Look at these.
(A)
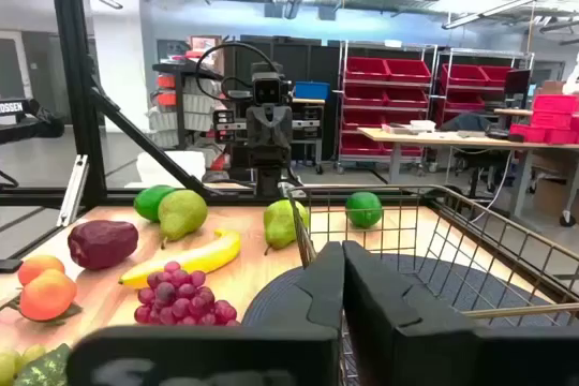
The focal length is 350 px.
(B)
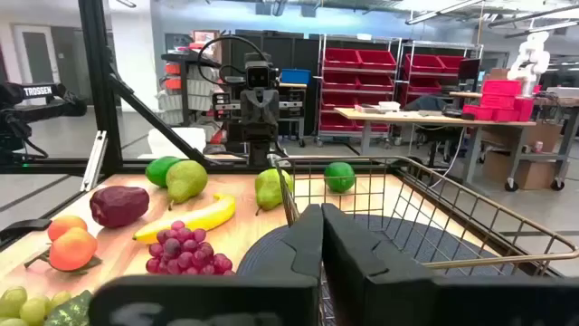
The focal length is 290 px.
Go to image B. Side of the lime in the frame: left.
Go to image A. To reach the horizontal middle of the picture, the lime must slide right.
